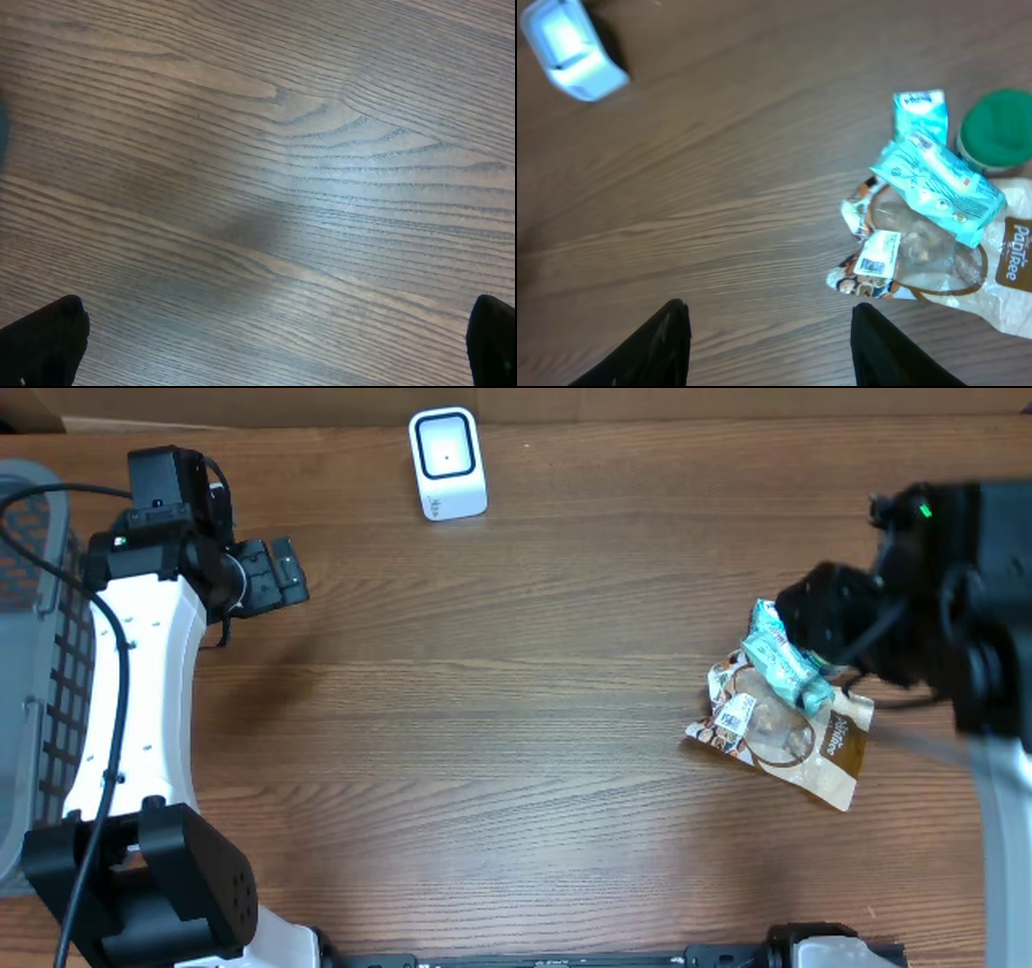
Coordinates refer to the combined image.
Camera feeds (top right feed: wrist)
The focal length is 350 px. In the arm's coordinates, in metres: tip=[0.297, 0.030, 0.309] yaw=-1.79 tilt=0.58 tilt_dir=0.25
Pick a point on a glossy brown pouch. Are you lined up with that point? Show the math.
Glossy brown pouch: pixel (1024, 267)
Going straight down, the gripper lands at: (857, 245)
Offset right in the image ≈ 0.157 m
Offset up in the image ≈ -0.017 m
Image right, in the arm's axes = (cos(yaw), sin(yaw)) = (cos(-1.79), sin(-1.79)) = (-0.217, -0.976)
Image up, in the arm's axes = (-sin(yaw), cos(yaw)) = (0.976, -0.217)
Move = offset right × image right + offset up × image up = 0.157 × (-0.217, -0.976) + (-0.017) × (0.976, -0.217) = (-0.051, -0.150) m
New position = tip + move = (0.297, 0.030) + (-0.051, -0.150) = (0.246, -0.120) m
Distance to move = √((-0.051)² + (-0.150)²) = 0.158 m
Lined up (within 0.02 m)? 0.158 ≥ 0.02, so no
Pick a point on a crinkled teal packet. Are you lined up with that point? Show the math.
Crinkled teal packet: pixel (938, 176)
Going straight down, the gripper lands at: (857, 245)
Offset right in the image ≈ 0.079 m
Offset up in the image ≈ 0.070 m
Image right, in the arm's axes = (cos(yaw), sin(yaw)) = (cos(-1.79), sin(-1.79)) = (-0.217, -0.976)
Image up, in the arm's axes = (-sin(yaw), cos(yaw)) = (0.976, -0.217)
Move = offset right × image right + offset up × image up = 0.079 × (-0.217, -0.976) + 0.070 × (0.976, -0.217) = (0.051, -0.092) m
New position = tip + move = (0.297, 0.030) + (0.051, -0.092) = (0.348, -0.062) m
Distance to move = √(0.051² + (-0.092)²) = 0.105 m
Lined up (within 0.02 m)? 0.105 ≥ 0.02, so no
